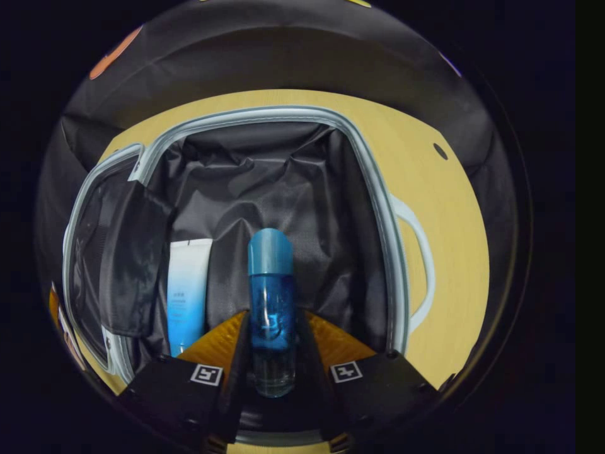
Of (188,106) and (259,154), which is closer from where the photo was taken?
(259,154)

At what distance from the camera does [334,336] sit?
0.332ft

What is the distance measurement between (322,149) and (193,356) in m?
0.28

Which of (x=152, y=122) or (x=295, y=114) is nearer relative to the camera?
(x=295, y=114)

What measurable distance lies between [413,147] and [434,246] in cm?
24.1

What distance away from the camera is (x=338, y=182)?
245 mm

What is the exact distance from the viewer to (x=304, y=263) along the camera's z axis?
222mm

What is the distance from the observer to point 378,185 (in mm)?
175

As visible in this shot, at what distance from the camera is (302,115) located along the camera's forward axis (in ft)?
0.73

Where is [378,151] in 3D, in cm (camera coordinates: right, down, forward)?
(14.2, -15.6, 33.8)

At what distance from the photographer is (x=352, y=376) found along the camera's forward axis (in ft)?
0.19

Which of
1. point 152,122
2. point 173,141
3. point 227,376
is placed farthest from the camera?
point 152,122

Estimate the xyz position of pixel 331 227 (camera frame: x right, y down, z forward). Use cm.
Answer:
(3.3, 0.0, 23.7)

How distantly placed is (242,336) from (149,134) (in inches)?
20.18

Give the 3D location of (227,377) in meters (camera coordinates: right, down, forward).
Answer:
(-0.028, 0.070, 0.059)

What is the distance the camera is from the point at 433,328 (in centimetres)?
21.8

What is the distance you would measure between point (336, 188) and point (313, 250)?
0.292ft

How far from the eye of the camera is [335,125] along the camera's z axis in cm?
22.9

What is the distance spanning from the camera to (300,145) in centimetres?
25.9

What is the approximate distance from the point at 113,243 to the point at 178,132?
17.9 centimetres

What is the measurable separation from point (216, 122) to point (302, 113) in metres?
0.11

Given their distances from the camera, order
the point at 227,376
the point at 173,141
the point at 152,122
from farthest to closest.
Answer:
the point at 152,122, the point at 173,141, the point at 227,376
